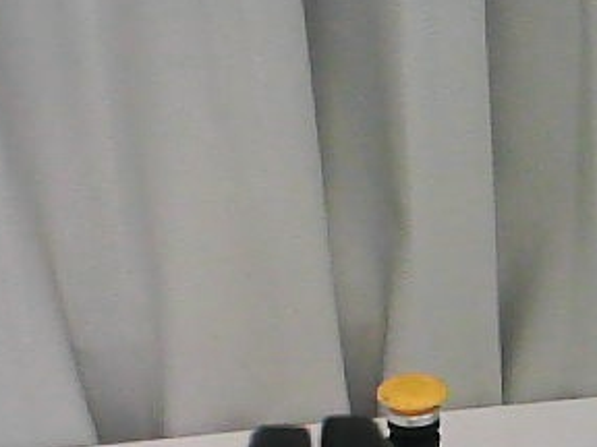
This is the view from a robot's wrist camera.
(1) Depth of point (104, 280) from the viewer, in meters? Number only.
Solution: 0.667
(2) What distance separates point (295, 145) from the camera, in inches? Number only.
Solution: 24.5
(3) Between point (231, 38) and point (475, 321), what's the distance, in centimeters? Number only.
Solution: 24.5
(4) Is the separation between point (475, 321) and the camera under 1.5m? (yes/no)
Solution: yes
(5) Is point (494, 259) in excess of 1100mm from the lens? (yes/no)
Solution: no
